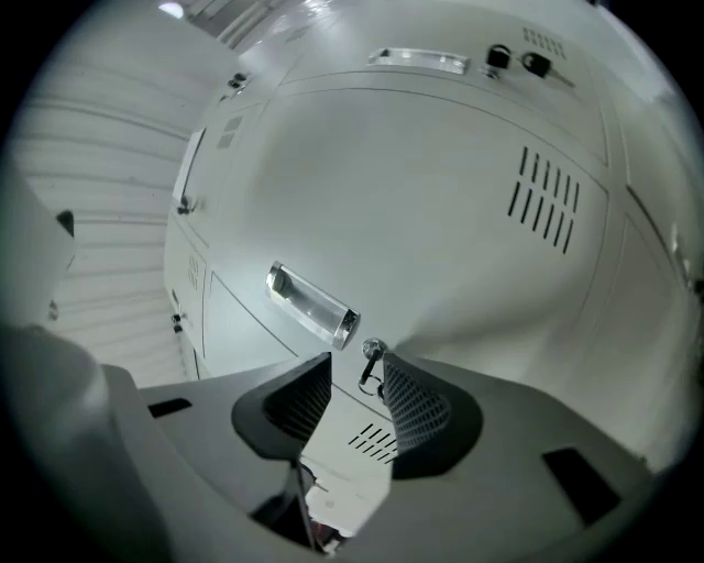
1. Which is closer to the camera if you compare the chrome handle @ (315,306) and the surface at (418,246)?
The surface at (418,246).
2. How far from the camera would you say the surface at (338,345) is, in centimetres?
Approximately 14.8cm.
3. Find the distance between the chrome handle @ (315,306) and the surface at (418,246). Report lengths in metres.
Approximately 0.106m.
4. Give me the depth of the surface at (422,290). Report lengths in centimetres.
Approximately 11.9cm.
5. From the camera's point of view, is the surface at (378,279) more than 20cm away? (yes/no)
No.
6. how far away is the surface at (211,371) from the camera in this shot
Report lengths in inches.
Approximately 11.4in.
